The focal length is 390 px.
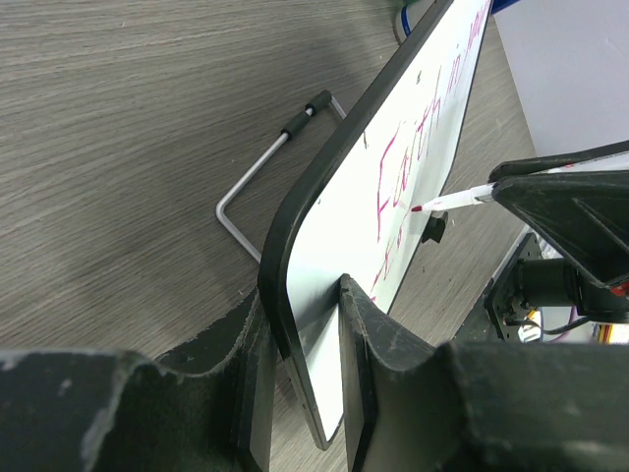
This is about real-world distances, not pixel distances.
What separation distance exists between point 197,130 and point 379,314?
182mm

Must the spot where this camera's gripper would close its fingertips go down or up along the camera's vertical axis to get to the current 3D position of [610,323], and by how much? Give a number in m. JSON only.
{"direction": "down", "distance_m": 0.076}

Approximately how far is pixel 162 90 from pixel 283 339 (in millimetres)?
179

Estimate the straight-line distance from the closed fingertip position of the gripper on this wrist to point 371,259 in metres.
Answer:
0.043

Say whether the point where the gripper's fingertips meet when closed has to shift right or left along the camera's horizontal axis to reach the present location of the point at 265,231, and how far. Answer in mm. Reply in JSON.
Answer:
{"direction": "left", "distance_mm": 30}

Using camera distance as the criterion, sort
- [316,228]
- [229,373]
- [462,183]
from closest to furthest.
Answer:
[229,373] → [316,228] → [462,183]

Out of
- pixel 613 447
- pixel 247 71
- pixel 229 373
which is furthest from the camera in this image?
pixel 247 71

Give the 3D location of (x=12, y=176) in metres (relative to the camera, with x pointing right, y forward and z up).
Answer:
(-0.136, 0.171, 0.028)

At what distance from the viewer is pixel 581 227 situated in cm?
19.9

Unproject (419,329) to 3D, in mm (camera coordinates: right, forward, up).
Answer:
(98, 363, -87)

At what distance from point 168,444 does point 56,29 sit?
22.5 cm

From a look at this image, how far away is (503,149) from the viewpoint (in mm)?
570

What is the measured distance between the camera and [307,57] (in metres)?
0.311

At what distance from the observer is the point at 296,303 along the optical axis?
109mm

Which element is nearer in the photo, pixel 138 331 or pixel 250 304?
pixel 250 304

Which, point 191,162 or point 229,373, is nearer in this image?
point 229,373

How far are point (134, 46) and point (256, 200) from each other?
11.2 cm

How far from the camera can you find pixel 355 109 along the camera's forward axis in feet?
0.381

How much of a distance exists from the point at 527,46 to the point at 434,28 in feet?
1.996

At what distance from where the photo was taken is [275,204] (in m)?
0.269

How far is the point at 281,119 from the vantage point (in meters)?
0.284

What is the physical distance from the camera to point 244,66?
0.267 meters

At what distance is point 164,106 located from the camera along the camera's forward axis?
224 mm

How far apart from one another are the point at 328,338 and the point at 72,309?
0.401 feet

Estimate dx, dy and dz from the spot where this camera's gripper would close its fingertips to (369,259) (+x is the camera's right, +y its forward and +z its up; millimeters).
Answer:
(28, 27, 9)

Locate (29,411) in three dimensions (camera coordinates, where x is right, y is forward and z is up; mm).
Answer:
(-23, 31, -14)

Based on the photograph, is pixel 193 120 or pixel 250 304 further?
pixel 193 120
